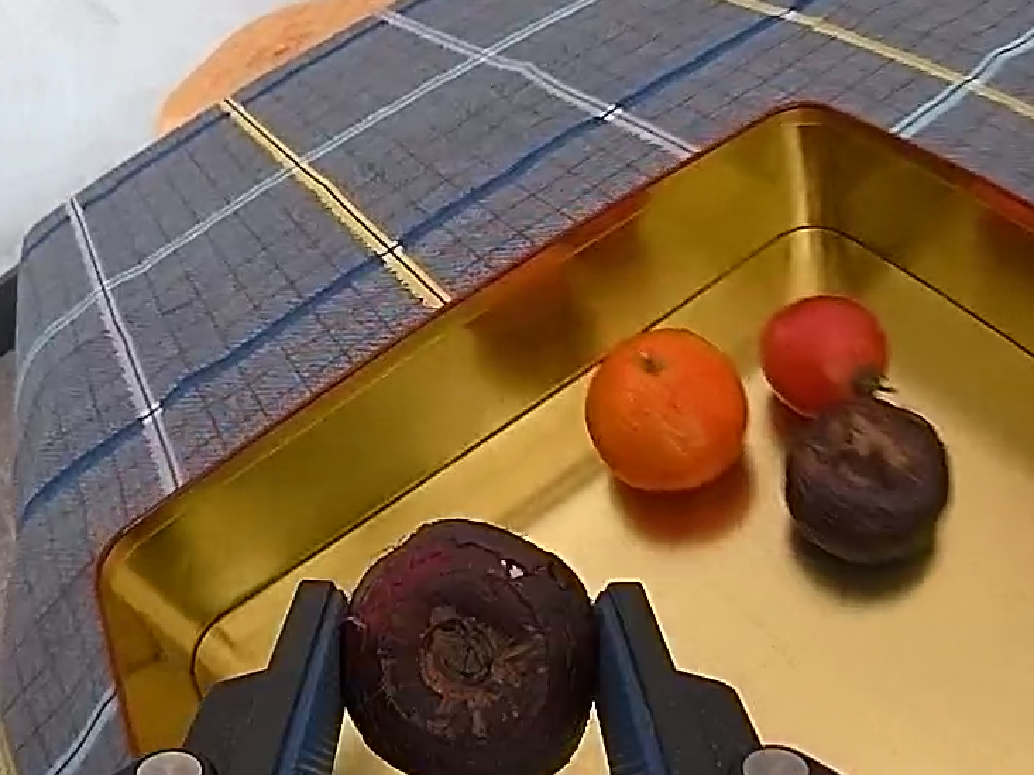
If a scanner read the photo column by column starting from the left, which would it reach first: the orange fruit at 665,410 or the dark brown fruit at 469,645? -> The dark brown fruit
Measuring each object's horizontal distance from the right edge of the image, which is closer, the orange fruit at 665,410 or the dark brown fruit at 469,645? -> The orange fruit
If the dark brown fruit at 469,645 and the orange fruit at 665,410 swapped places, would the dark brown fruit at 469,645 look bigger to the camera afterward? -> No
